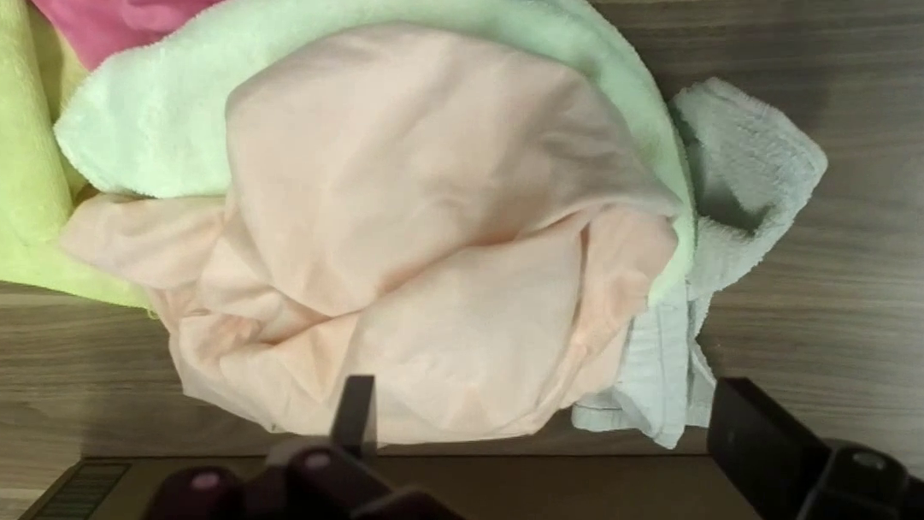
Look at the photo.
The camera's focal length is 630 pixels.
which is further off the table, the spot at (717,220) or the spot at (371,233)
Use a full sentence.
Of the spot at (717,220) and the spot at (371,233), the spot at (371,233) is higher.
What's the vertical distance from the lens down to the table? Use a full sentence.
The camera is 361 millimeters above the table.
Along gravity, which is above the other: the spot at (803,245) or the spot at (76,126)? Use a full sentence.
The one that's higher is the spot at (76,126).
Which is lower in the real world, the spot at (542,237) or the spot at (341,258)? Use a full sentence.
Of the spot at (542,237) and the spot at (341,258), the spot at (341,258) is lower.
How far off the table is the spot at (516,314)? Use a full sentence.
Relative to the table, the height of the spot at (516,314) is 135 millimeters.
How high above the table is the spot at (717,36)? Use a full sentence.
Measured up from the table, the spot at (717,36) is at 0 millimeters.
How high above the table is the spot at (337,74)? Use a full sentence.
Relative to the table, the height of the spot at (337,74) is 100 millimeters.
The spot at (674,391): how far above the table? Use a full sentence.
Relative to the table, the height of the spot at (674,391) is 52 millimeters.
